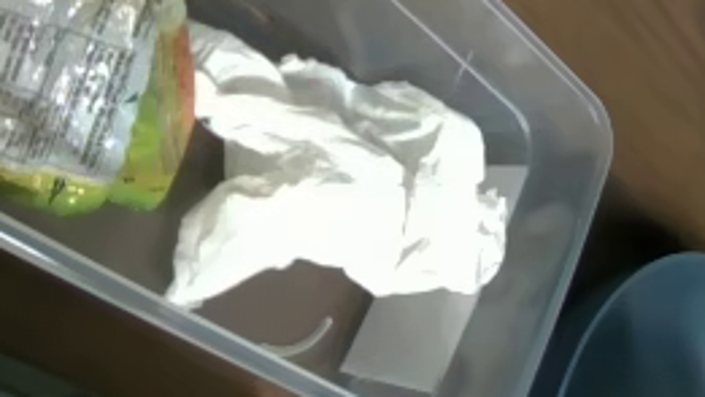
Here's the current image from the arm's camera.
Determine whether the spot at pixel (401, 209) or the spot at pixel (538, 392) is closer to the camera. the spot at pixel (401, 209)
Determine whether the spot at pixel (309, 122) or the spot at pixel (682, 236) is closer to the camera. the spot at pixel (309, 122)
Determine whether the spot at pixel (684, 317) or the spot at pixel (252, 244) is closer to the camera. the spot at pixel (252, 244)
